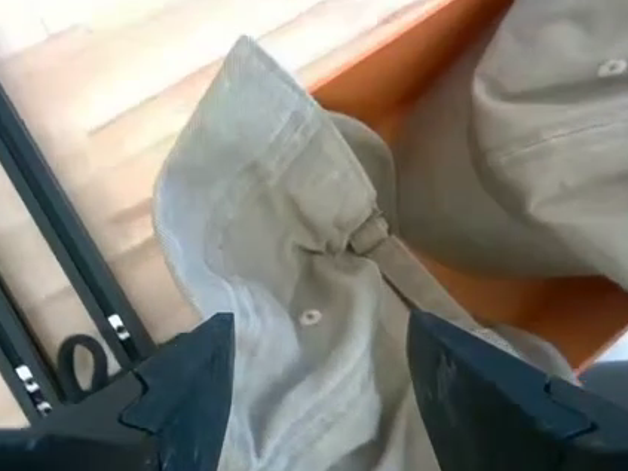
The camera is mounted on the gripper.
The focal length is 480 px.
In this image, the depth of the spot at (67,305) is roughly 27.1 centimeters.
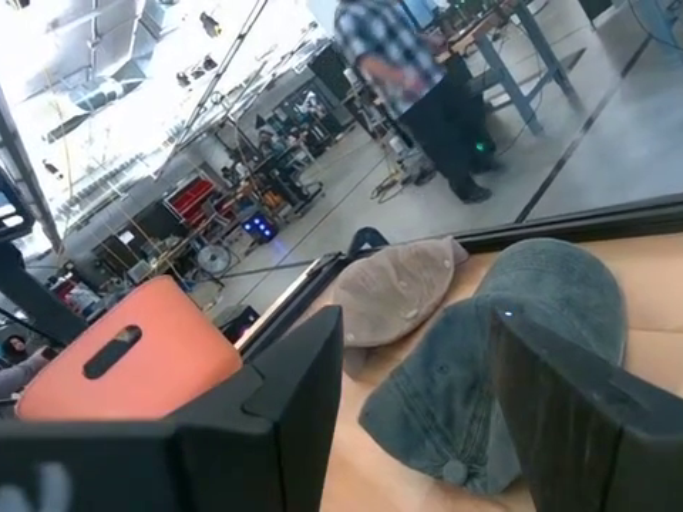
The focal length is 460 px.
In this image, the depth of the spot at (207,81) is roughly 423.4 centimeters.
